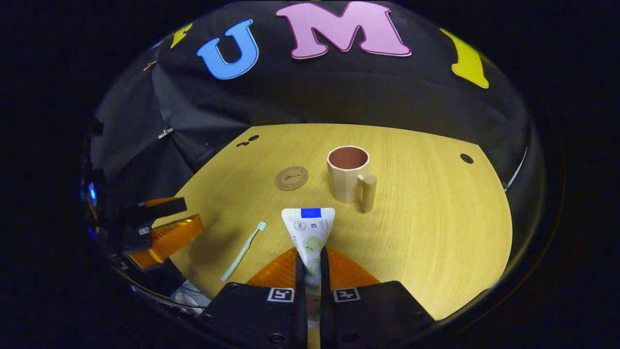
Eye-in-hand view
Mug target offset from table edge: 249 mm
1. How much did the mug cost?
The photo can't tell me that.
2. Between the cup @ (347, 173) and the point at (264, 75), how far is it?
20.2 inches
3. Work out how far the point at (375, 87) is from the camera's viewpoint.
15.0 inches
4. From the viewpoint of this shot, is the toothpaste tube @ (308, 232) under 10 inches away? (Y/N)
Y
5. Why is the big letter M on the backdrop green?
It isn't green; it's pink.
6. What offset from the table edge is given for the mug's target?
The mug's target offset from the table edge is given as 249 mm.
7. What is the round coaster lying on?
The round coaster is lying on the wooden table.
